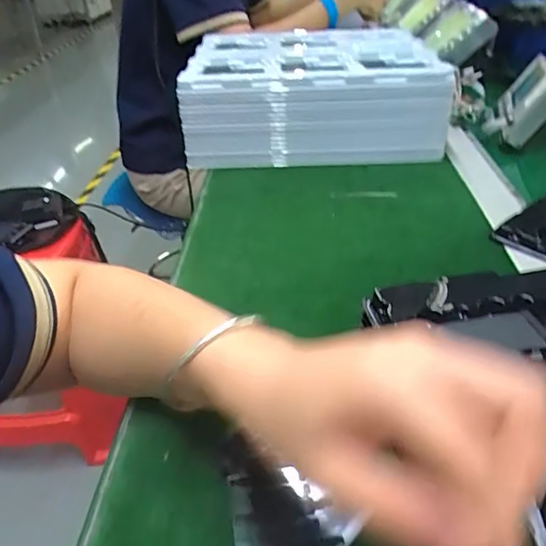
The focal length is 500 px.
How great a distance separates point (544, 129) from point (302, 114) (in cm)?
29.7

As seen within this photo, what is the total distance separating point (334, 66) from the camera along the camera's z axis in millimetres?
638

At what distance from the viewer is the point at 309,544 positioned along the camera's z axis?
0.824 ft

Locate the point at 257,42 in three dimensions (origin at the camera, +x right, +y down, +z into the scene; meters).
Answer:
(-0.023, -0.346, 0.750)

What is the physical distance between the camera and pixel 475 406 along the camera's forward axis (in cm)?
15.8

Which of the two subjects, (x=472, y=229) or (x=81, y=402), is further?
(x=81, y=402)

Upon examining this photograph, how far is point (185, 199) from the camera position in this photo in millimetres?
1199

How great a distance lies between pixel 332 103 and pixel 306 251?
0.213m

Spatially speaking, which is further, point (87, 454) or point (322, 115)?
point (87, 454)

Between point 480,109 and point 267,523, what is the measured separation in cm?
67.9

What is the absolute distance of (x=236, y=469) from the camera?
0.283m

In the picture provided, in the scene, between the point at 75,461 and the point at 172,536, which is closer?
the point at 172,536

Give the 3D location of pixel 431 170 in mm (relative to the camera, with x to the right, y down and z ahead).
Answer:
(197, -128, 621)

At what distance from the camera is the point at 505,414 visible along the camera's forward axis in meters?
0.156

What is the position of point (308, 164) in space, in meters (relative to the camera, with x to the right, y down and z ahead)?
(0.047, -0.145, 0.665)

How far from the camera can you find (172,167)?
1165 millimetres

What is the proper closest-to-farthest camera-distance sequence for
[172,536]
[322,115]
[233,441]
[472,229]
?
[172,536]
[233,441]
[472,229]
[322,115]

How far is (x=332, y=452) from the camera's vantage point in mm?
169

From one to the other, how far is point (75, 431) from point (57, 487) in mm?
125

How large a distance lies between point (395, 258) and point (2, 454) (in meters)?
0.995

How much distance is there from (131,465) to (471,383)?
208 millimetres

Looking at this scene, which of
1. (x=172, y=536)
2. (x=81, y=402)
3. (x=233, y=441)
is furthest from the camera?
(x=81, y=402)

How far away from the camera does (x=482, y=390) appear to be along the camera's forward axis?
16.1 centimetres
